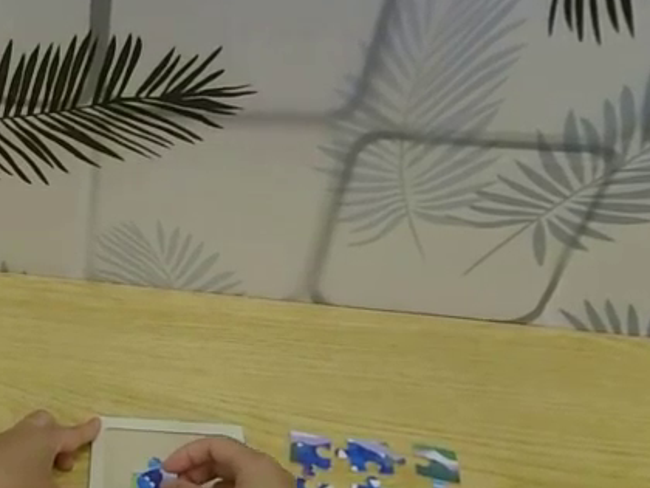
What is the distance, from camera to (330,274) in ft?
2.367

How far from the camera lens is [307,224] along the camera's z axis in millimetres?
681

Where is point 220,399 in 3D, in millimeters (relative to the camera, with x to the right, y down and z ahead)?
(-79, 132, 624)

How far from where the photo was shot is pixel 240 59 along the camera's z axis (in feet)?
1.874

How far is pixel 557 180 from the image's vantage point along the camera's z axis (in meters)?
0.679

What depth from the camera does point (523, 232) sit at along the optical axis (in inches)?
28.03

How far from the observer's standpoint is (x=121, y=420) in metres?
0.580

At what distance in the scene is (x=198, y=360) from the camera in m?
0.649

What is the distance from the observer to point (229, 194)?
25.55 inches

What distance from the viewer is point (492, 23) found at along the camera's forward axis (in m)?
0.583

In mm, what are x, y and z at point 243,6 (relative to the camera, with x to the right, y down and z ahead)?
(-53, -176, 543)

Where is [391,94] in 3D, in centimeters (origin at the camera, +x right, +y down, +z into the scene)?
(4.4, -11.9, 61.2)
